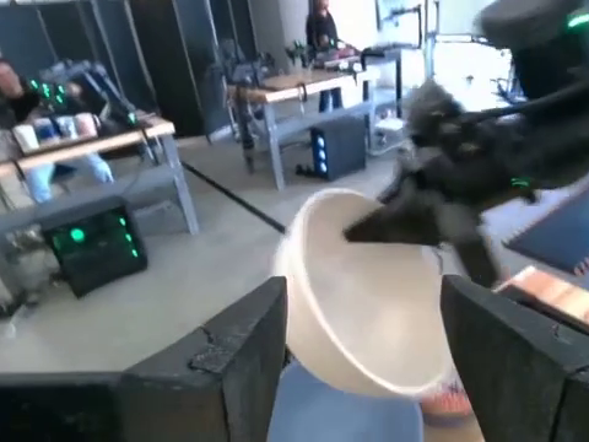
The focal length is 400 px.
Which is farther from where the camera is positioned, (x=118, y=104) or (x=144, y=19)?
(x=144, y=19)

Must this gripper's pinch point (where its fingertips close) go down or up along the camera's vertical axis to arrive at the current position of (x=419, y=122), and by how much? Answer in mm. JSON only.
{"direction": "up", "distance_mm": 89}

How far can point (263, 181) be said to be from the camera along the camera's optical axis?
418.5 cm

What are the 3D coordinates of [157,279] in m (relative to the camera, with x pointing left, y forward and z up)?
(0.960, 2.883, -0.412)

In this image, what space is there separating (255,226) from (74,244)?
1.322 meters

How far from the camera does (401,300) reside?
1.011 feet

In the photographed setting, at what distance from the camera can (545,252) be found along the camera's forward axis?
2269 millimetres

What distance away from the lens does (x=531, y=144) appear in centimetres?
24.9

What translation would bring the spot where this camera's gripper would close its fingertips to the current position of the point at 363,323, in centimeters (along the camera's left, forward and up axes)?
(-3.4, 19.1, -5.8)

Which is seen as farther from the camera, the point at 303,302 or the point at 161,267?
the point at 161,267

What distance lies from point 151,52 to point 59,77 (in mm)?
1466

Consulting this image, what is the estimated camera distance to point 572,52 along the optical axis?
218mm

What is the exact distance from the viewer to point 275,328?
8.9cm

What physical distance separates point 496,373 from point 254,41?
470.7 centimetres

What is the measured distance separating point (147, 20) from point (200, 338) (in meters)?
4.603

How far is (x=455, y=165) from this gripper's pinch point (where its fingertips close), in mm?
191

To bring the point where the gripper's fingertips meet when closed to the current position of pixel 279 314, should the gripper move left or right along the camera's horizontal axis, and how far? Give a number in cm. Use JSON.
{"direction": "left", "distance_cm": 2.3}

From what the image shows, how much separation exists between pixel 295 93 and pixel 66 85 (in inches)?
63.07

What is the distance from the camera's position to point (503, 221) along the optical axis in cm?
266.5

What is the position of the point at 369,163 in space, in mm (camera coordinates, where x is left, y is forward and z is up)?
(-759, 3937, 570)

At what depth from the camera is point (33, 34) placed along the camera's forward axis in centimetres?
360.6

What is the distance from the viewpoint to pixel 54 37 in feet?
12.106

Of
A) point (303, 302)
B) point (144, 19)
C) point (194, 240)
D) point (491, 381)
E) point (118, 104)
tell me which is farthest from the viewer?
point (144, 19)

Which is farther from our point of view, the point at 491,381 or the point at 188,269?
the point at 188,269

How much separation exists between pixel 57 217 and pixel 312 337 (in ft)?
9.637

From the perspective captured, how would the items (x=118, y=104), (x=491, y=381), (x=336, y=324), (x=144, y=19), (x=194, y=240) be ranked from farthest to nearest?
(x=144, y=19)
(x=194, y=240)
(x=118, y=104)
(x=336, y=324)
(x=491, y=381)

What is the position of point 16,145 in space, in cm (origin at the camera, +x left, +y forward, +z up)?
(172.5, 260.5, 47.0)
